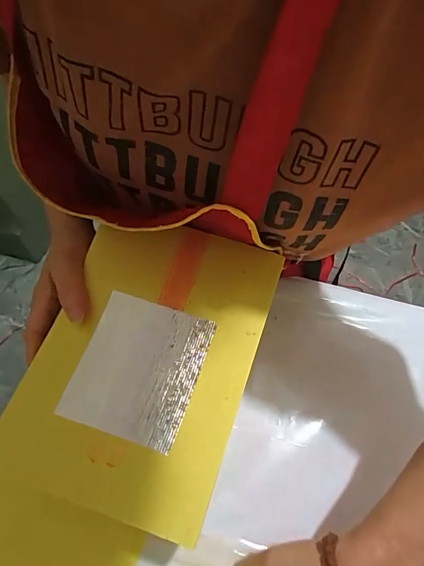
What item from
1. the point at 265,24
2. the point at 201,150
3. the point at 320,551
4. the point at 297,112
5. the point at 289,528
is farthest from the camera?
the point at 289,528

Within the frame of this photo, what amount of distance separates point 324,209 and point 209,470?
7.43 inches

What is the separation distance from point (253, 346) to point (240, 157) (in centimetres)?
14.3

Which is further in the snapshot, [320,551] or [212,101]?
[320,551]

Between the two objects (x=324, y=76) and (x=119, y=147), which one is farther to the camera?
(x=119, y=147)

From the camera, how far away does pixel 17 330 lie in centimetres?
141.4

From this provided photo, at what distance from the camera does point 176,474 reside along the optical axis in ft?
0.82

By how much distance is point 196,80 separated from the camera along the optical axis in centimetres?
20.0

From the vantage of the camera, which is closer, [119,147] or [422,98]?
[422,98]

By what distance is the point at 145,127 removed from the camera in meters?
0.23

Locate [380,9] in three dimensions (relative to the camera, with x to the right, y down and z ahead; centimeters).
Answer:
(6.5, -10.2, 15.3)

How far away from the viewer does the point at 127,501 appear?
0.24m

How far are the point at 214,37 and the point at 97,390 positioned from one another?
0.758 feet

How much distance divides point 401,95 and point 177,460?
246mm

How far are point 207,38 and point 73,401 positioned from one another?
23.8 cm

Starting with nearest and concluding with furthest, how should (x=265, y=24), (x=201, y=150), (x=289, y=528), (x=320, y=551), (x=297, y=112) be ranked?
1. (x=265, y=24)
2. (x=297, y=112)
3. (x=201, y=150)
4. (x=320, y=551)
5. (x=289, y=528)

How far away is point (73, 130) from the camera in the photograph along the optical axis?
0.25 meters

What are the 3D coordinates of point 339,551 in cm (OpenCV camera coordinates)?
(9.5, 19.9, 25.5)

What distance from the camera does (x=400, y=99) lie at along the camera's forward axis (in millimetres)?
175

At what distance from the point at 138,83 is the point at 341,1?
10.1 cm

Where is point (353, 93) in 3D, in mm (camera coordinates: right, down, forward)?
(65, -83, 179)

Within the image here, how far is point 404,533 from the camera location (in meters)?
0.24

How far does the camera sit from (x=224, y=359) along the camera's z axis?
0.29m
